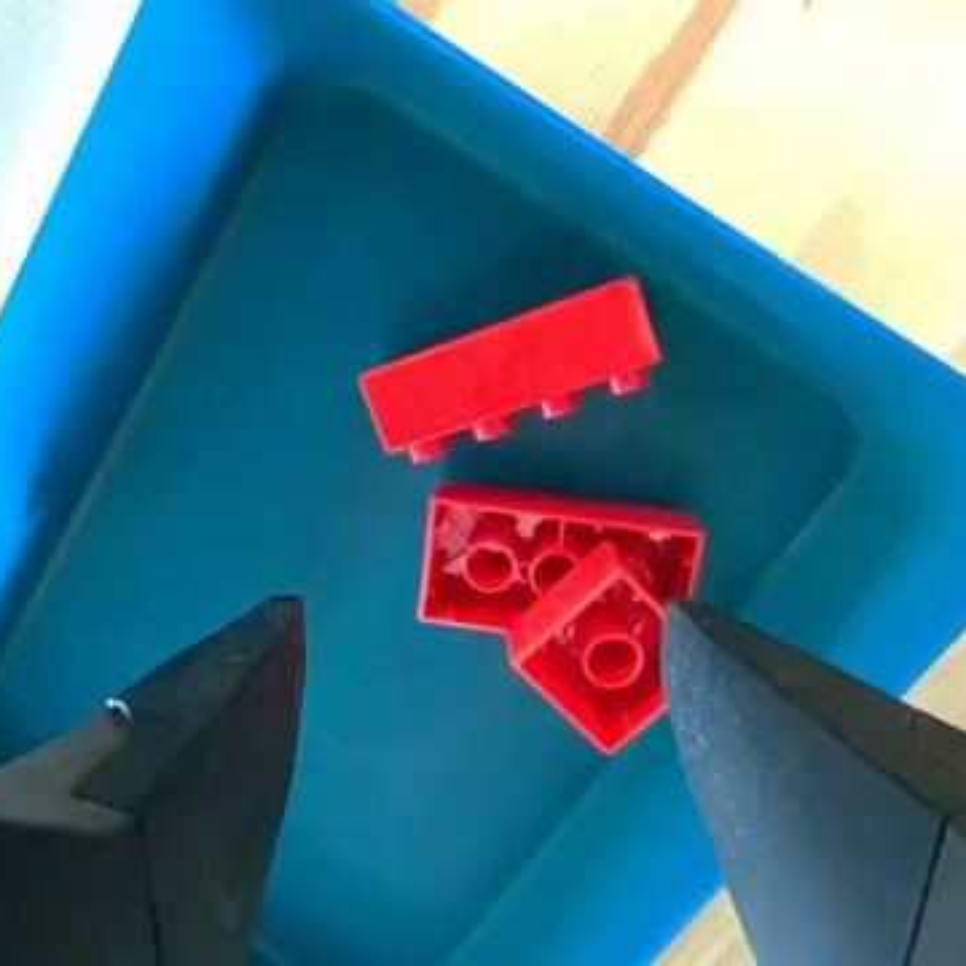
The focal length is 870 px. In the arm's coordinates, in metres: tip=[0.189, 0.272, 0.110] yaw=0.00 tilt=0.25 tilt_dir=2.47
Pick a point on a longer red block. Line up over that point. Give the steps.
Longer red block: at (570, 347)
Where the gripper would land: (553, 476)
Gap right in the image ~ 0.005 m
Gap up in the image ~ 0.034 m
Image right, in the arm's axes = (cos(yaw), sin(yaw)) = (cos(0.00), sin(0.00)) = (1.000, 0.000)
Image up, in the arm's axes = (-sin(yaw), cos(yaw)) = (0.000, 1.000)
Move = gap right * image right + gap up * image up = 0.005 * (1.000, 0.000) + 0.034 * (0.000, 1.000) = (0.005, 0.034) m
Goal = tip + move = (0.189, 0.272) + (0.005, 0.034) = (0.194, 0.306) m
Length of the move = sqrt(0.005**2 + 0.034**2) = 0.034 m
Lined up already (within 0.02 m)? 0.034 >= 0.02, so no
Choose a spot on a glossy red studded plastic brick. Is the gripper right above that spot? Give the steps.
Glossy red studded plastic brick: at (511, 538)
Where the gripper would land: (553, 476)
Gap right in the image ~ -0.008 m
Gap up in the image ~ -0.011 m
Image right, in the arm's axes = (cos(yaw), sin(yaw)) = (cos(0.00), sin(0.00)) = (1.000, 0.000)
Image up, in the arm's axes = (-sin(yaw), cos(yaw)) = (0.000, 1.000)
Move = gap right * image right + gap up * image up = -0.008 * (1.000, 0.000) + (-0.011) * (0.000, 1.000) = (-0.008, -0.011) m
Goal = tip + move = (0.189, 0.272) + (-0.008, -0.011) = (0.181, 0.261) m
Length of the move = sqrt((-0.008)**2 + (-0.011)**2) = 0.014 m
Lined up (within 0.02 m)? 0.014 < 0.02, so yes
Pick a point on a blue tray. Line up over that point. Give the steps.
Blue tray: at (326, 202)
Where the gripper would land: (553, 476)
Gap right in the image ~ -0.058 m
Gap up in the image ~ 0.070 m
Image right, in the arm's axes = (cos(yaw), sin(yaw)) = (cos(0.00), sin(0.00)) = (1.000, 0.000)
Image up, in the arm's axes = (-sin(yaw), cos(yaw)) = (0.000, 1.000)
Move = gap right * image right + gap up * image up = -0.058 * (1.000, 0.000) + 0.070 * (0.000, 1.000) = (-0.058, 0.070) m
Goal = tip + move = (0.189, 0.272) + (-0.058, 0.070) = (0.131, 0.342) m
Length of the move = sqrt((-0.058)**2 + 0.070**2) = 0.091 m
Lined up already (within 0.02 m)? 0.091 >= 0.02, so no
